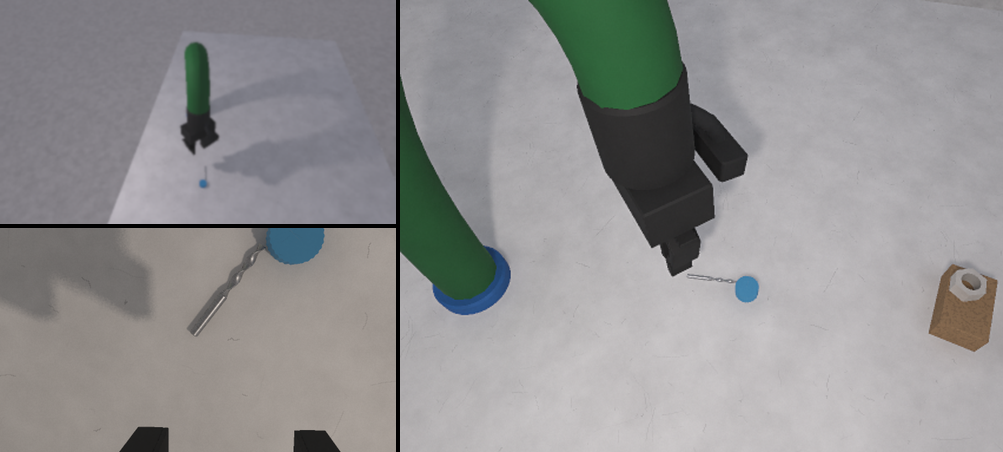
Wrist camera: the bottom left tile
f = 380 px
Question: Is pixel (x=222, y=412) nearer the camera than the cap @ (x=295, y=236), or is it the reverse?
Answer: The cap @ (x=295, y=236).

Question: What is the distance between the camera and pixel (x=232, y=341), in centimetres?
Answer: Around 22.0 centimetres.

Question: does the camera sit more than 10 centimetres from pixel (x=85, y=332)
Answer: Yes.

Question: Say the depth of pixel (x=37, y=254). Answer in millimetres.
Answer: Around 217 millimetres.

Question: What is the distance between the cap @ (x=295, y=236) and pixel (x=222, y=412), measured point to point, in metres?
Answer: Around 0.109 metres.

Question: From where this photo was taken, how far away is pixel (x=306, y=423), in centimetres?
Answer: Around 22.6 centimetres.

